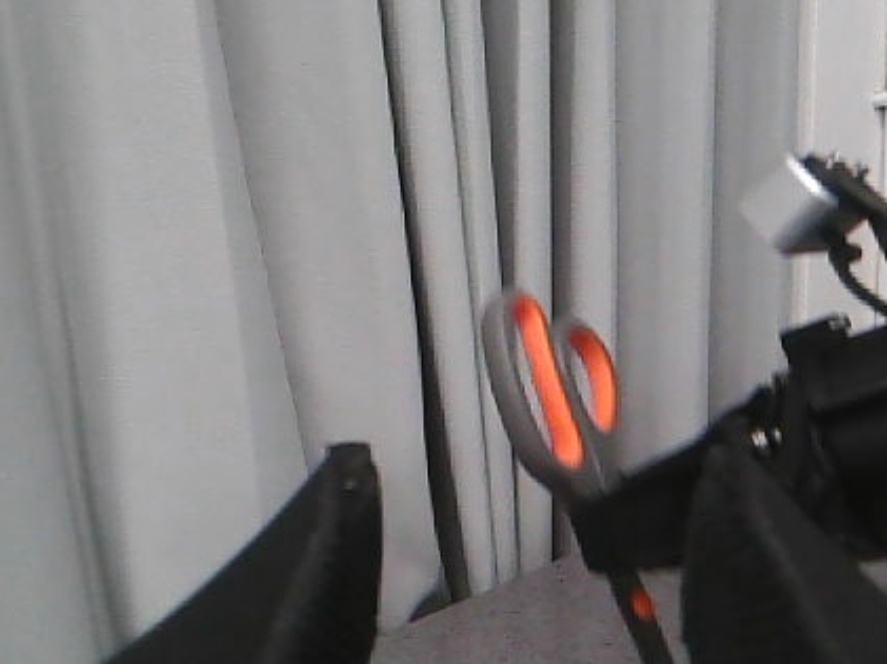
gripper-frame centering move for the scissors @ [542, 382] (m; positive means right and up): 0.005, -0.099
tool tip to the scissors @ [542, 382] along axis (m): 0.207
